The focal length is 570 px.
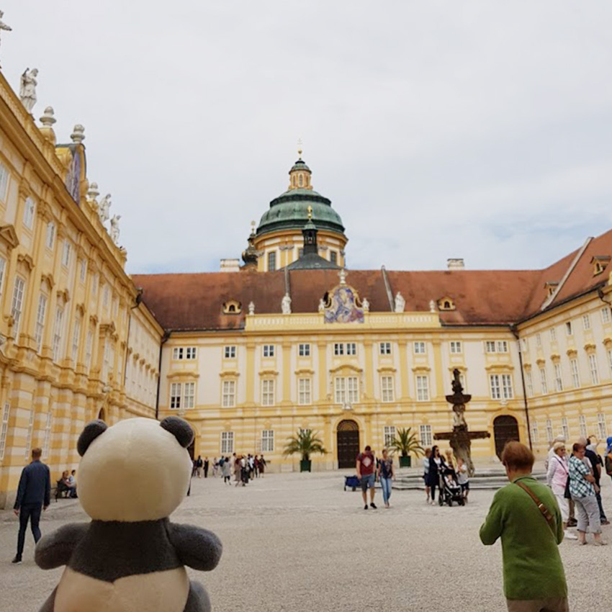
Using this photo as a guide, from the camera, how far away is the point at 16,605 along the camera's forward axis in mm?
6367

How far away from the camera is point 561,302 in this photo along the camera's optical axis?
37281 millimetres

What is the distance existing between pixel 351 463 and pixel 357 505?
2454cm

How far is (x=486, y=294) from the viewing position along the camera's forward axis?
46.0 metres

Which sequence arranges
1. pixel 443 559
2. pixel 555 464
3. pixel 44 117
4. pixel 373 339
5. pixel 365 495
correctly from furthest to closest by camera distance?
pixel 373 339 → pixel 44 117 → pixel 365 495 → pixel 555 464 → pixel 443 559

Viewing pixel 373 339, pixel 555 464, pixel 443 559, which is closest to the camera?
pixel 443 559

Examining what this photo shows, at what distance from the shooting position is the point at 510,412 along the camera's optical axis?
1635 inches

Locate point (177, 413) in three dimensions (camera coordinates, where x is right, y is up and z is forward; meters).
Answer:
(-9.33, -7.82, 41.06)

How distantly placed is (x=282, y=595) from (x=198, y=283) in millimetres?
42014

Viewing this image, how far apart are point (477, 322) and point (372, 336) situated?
833 centimetres

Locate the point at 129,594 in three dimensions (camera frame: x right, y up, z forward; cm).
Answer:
(-94, -153, 301)

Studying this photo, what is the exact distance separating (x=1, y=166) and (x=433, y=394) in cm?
3240

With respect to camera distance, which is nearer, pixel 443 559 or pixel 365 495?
pixel 443 559

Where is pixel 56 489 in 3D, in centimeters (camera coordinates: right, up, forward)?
(-914, -674, 2072)

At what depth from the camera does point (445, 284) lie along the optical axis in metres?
47.0

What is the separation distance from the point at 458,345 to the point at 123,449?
4145cm

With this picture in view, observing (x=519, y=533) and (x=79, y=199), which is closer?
(x=519, y=533)

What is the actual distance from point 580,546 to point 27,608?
8.08 meters

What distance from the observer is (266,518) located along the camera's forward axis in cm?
1412

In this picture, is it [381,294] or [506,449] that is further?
[381,294]

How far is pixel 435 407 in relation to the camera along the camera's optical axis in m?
40.9

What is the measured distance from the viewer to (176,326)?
143 ft

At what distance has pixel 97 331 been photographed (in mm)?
26516
